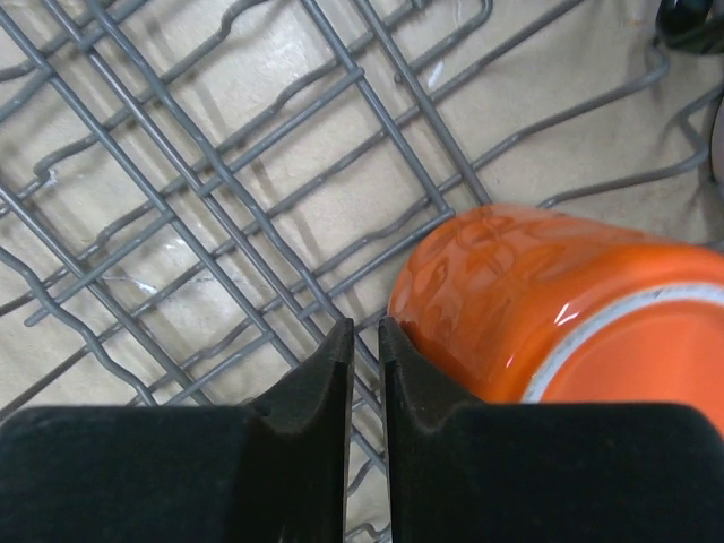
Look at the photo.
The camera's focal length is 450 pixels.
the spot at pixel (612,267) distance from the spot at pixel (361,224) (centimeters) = 10.3
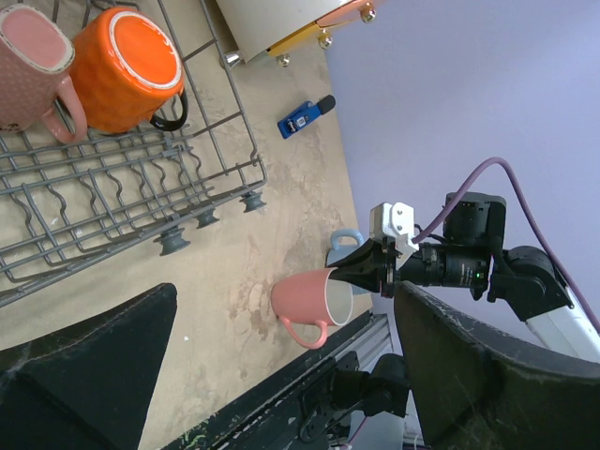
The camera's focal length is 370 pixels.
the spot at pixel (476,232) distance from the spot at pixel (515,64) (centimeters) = 47.8
